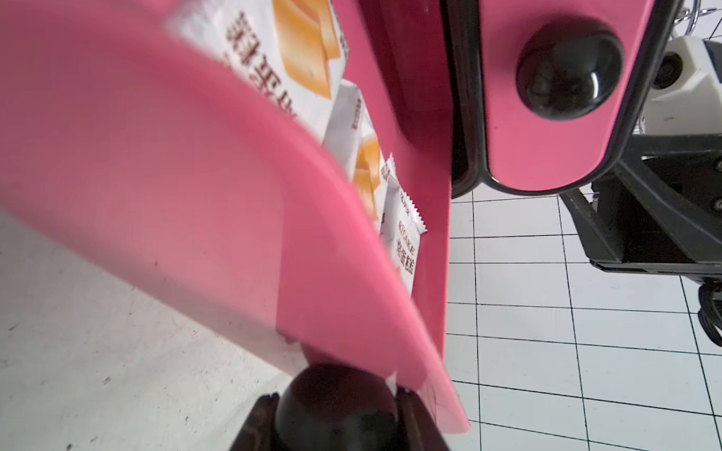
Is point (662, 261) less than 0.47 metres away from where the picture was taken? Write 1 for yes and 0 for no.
1
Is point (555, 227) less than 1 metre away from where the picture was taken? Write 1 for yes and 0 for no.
1
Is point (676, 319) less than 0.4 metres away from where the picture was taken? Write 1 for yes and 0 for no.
0
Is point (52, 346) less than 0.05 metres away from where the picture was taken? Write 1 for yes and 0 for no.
0
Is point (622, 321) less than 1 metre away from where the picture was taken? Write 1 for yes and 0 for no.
1
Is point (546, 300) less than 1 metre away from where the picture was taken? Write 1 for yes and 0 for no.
1
